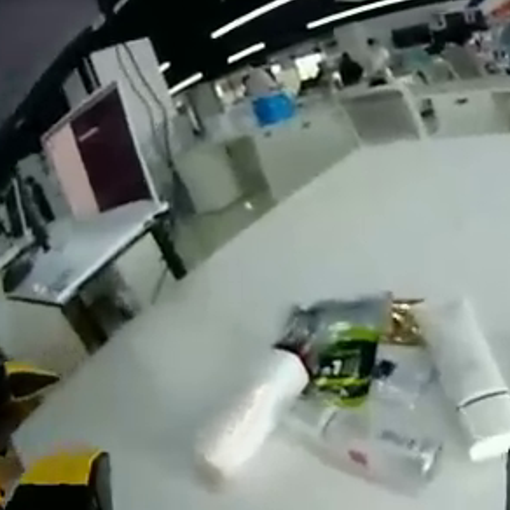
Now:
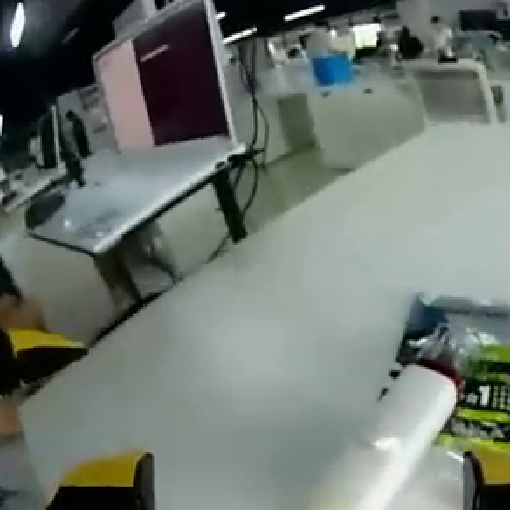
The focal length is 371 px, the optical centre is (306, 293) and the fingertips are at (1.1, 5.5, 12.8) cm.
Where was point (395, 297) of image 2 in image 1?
[281, 308]
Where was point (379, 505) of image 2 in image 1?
[251, 452]
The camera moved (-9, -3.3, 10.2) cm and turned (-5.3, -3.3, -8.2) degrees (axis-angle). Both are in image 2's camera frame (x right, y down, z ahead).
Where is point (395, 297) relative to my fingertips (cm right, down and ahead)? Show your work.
Match in image 1: (281, 308)
Lens distortion: small
With the camera's turn undone = (281, 308) rotated by (5.3, 3.3, 8.2) degrees = (303, 272)
Parallax in x = 303 - 395 = -92 px
Pixels from centre = 303 - 306 = -3 px
Depth = (focal length * move right - pixels from centre * move ahead) / parallax = (371 * (-9) - (-3) * 10.2) / (-92) = (-3339 - (-30.6)) / (-92) = -3308.4 / (-92) = 36.0 cm
Right of the camera ~ 8.8 cm
Down from the camera ~ 0.5 cm
Offset = (right, down, depth) - fingertips = (8.8, 0.5, 36.0) - (1.1, 5.5, 12.8) = (7.7, -5.0, 23.2) cm
Between the fingers? no
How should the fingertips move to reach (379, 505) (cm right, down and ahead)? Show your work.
Match in image 1: (251, 452)
Lens distortion: too large to triangulate
Depth by eye ~ 17.8 cm
Right of the camera ~ 4.1 cm
Down from the camera ~ 11.8 cm
Offset = (right, down, depth) - fingertips = (4.1, 11.8, 17.8) - (1.1, 5.5, 12.8) = (3.0, 6.3, 5.0) cm
Between the fingers? no
